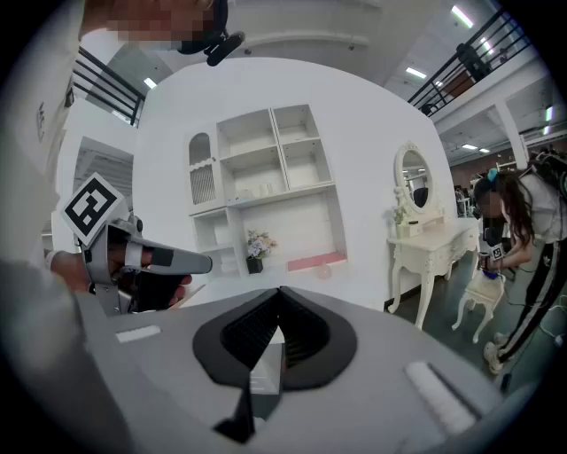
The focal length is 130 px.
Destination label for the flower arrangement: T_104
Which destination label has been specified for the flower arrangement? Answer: The specified destination label is T_104.
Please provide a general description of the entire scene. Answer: The photograph shows a bright indoor space with pale furniture arranged along a curved white wall, including a shelving unit and a table with curved legs. A gripper occupies the foreground, and another device bearing a black-and-white square marker is visible on the left. A person with long hair bends over a small pale stool on the right.
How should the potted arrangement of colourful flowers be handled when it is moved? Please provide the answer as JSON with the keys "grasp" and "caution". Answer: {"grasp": "Hold it by the dark pot and keep it upright.", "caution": "Avoid squeezing or pulling the blossoms."}
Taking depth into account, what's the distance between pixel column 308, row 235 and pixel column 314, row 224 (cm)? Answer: About 10.1 cm, straight-line.
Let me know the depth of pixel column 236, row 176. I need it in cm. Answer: Around 107.3 cm.
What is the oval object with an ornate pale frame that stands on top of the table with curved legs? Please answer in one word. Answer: Mirror
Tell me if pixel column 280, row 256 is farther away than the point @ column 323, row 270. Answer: yes
